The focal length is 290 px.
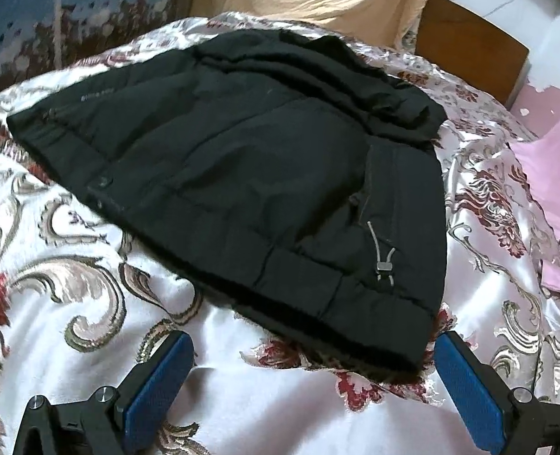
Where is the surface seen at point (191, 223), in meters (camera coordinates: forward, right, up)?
(0.184, -0.059, 0.003)

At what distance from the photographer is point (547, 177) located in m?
0.507

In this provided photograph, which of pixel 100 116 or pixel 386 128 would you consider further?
pixel 386 128

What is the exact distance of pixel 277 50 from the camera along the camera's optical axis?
434 millimetres

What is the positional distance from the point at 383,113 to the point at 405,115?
4.4 cm

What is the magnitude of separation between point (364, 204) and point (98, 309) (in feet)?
0.652

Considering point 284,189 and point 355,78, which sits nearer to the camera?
point 284,189

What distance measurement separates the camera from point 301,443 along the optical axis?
0.093 m

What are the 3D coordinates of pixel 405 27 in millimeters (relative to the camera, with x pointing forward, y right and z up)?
(1253, 692, 1211)

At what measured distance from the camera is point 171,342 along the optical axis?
9.6 centimetres

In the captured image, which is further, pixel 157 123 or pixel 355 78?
pixel 355 78

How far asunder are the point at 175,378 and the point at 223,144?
0.676 ft

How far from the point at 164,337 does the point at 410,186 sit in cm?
26.4

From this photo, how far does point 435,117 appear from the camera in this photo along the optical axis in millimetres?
482

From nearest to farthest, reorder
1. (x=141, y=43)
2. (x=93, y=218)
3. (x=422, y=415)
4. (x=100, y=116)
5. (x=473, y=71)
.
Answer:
(x=422, y=415), (x=93, y=218), (x=100, y=116), (x=141, y=43), (x=473, y=71)

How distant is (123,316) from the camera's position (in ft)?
0.372

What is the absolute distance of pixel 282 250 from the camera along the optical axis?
0.580 feet

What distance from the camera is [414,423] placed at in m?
0.103

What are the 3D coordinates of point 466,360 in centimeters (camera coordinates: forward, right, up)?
(7.5, 6.4, -4.5)

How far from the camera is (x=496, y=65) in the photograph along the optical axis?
116.0 centimetres

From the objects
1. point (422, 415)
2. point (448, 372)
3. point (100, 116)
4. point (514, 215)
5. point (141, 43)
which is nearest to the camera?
point (448, 372)

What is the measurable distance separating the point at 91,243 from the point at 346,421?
0.549 ft

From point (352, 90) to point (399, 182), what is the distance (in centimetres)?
23.1
